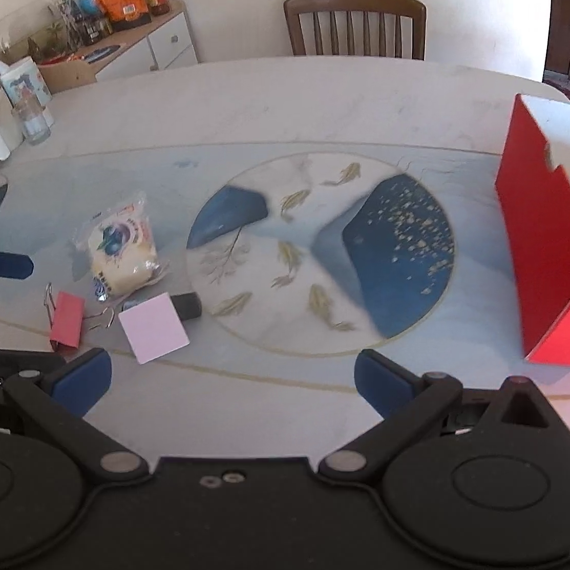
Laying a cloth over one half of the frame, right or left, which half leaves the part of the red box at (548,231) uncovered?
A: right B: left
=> B
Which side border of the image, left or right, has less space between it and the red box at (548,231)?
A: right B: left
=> A
